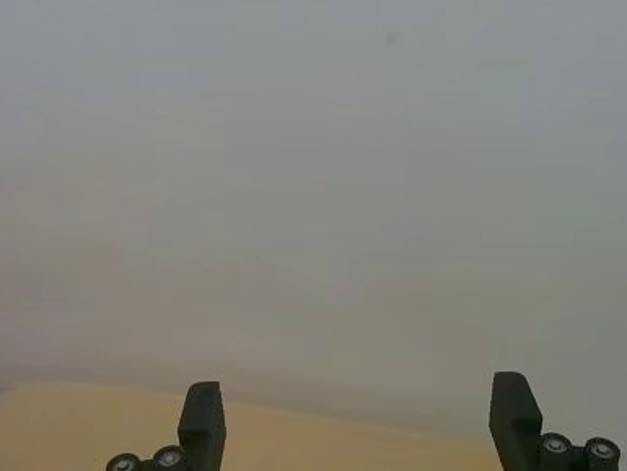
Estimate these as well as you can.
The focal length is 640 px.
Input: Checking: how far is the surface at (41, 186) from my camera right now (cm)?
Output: Roughly 36.0 centimetres.
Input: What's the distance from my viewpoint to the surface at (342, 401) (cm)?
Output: It's about 41.9 centimetres away.
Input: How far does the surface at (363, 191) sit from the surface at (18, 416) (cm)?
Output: About 22.2 centimetres apart.
